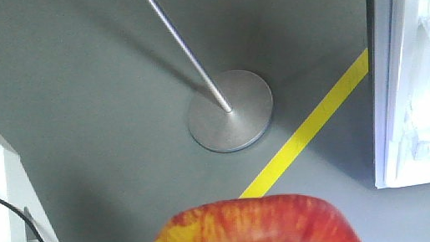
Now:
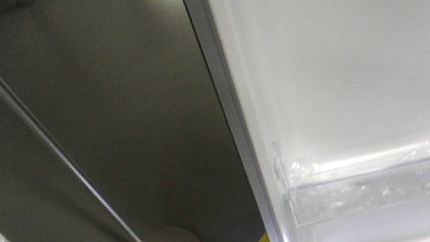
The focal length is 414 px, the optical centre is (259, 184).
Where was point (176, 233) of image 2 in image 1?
[244, 77]
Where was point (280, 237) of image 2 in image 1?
[394, 73]
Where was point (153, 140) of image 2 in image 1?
out of view
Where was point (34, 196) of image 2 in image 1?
[96, 30]
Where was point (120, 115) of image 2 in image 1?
out of view
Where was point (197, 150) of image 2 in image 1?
out of view
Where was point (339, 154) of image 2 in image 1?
out of view
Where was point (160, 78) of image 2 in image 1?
out of view
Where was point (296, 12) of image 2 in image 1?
out of view
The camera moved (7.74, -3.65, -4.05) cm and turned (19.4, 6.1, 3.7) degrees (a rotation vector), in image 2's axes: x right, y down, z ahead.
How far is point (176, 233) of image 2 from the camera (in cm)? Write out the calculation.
Same point in image 1: (244, 77)
Lens distortion: small
Corrected for the turn = (244, 77) rotated by (-19.4, -6.1, -3.7) degrees = (198, 222)
Shift in x = 198 - 176 = 22 px
Pixels from centre = 198 - 259 = -61 px
Depth = (focal length * move right - pixels from centre * move ahead) / shift = (414 * 7.74 - (-61) * (-4.05)) / 22 = (3204.36 - 247.05) / 22 = 2957.31 / 22 = 134.4 cm
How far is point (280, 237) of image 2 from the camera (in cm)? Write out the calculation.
Same point in image 1: (394, 73)
Lens distortion: small
Corrected for the turn = (394, 73) rotated by (-19.4, -6.1, -3.7) degrees = (340, 210)
Shift in x = 340 - 280 = 60 px
Pixels from centre = 340 - 259 = 81 px
Depth = (focal length * move right - pixels from centre * move ahead) / shift = (414 * 7.74 - 81 * (-4.05)) / 60 = (3204.36 - (-328.05)) / 60 = 3532.41 / 60 = 58.9 cm
